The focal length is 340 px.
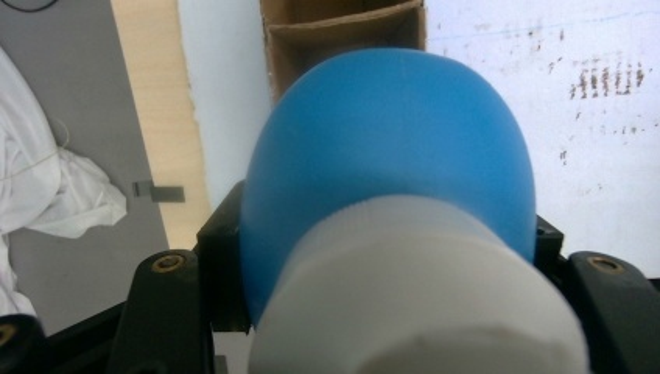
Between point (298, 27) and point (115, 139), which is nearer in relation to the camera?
point (298, 27)

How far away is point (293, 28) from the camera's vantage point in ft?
0.694

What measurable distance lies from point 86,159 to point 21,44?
0.397 m

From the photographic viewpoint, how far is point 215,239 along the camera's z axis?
0.088m

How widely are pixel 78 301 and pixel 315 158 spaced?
5.261ft

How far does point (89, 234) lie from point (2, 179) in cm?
29.7

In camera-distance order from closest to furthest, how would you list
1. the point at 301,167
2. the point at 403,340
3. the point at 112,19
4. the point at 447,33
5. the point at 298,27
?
the point at 403,340 < the point at 301,167 < the point at 298,27 < the point at 447,33 < the point at 112,19

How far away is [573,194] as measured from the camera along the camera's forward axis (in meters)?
0.388

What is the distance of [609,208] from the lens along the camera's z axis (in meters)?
0.390

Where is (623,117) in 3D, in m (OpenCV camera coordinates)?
(0.318, -0.076, 0.363)

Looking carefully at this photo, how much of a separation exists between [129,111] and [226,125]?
898mm

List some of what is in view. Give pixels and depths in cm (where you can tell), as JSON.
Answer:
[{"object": "cardboard box", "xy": [343, 30]}, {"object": "blue bottle", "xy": [389, 147], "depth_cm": 7.6}]

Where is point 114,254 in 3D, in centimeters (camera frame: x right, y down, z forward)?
(-78.8, 24.6, 122.4)

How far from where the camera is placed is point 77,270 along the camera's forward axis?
125.0 cm

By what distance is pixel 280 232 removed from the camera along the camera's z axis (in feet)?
0.263

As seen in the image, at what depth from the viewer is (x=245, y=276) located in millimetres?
90

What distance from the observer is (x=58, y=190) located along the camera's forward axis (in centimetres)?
111.3

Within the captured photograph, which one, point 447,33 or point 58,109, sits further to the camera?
point 58,109
